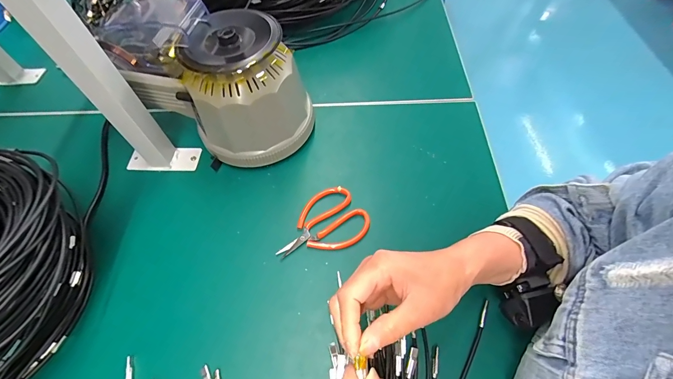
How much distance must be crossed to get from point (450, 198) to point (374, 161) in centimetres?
11.3

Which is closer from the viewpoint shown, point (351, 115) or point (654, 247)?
point (654, 247)

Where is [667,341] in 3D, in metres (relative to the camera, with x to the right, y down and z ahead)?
(0.195, 0.090, 0.188)

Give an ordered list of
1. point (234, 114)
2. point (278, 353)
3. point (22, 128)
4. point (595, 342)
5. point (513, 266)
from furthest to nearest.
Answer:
1. point (22, 128)
2. point (234, 114)
3. point (278, 353)
4. point (513, 266)
5. point (595, 342)

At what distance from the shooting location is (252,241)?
0.392 metres

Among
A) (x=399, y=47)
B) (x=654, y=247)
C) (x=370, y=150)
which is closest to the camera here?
(x=654, y=247)

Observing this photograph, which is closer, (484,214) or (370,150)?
(484,214)

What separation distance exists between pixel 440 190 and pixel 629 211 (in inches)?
7.53

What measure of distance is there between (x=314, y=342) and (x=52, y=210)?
27.8 cm

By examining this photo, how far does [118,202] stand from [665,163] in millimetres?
566

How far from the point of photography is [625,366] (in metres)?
0.202

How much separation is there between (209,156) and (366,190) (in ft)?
0.740

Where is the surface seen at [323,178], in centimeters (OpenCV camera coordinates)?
(-1.8, -1.4, 43.4)

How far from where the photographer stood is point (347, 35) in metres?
0.611

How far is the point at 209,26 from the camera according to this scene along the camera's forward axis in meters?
0.379

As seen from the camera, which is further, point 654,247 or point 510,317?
point 510,317

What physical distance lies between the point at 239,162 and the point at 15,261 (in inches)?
9.22

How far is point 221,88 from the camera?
354mm

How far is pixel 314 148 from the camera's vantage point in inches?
17.99

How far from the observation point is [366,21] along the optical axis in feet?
1.910

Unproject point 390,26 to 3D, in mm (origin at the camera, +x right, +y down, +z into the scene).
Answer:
(110, -329, 642)

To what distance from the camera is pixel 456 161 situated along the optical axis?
1.426ft

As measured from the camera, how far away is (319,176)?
0.437 meters
